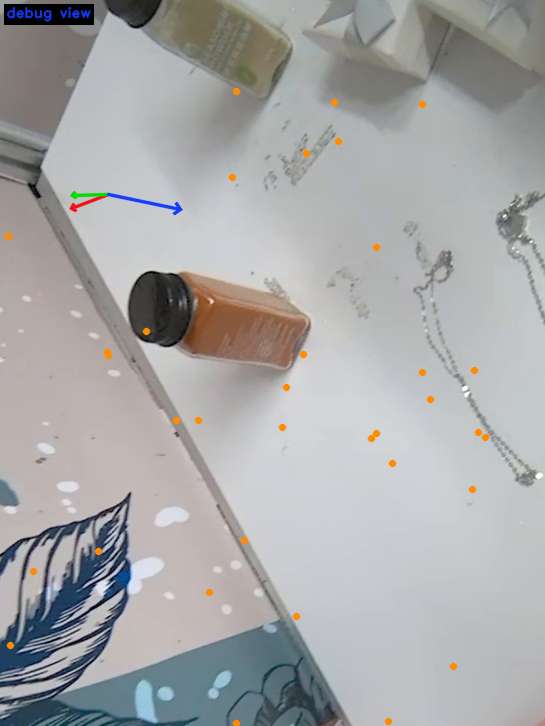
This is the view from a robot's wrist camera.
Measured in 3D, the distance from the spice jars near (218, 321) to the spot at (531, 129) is 197 mm.
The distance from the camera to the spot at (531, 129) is 370 mm.
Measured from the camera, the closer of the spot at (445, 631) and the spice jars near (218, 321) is the spot at (445, 631).
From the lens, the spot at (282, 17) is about 518 mm away.
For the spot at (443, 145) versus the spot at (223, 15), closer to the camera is the spot at (443, 145).
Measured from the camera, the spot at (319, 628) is 433 mm away.
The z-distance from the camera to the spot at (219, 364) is 533 mm.
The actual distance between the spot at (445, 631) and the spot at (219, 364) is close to 269 mm.
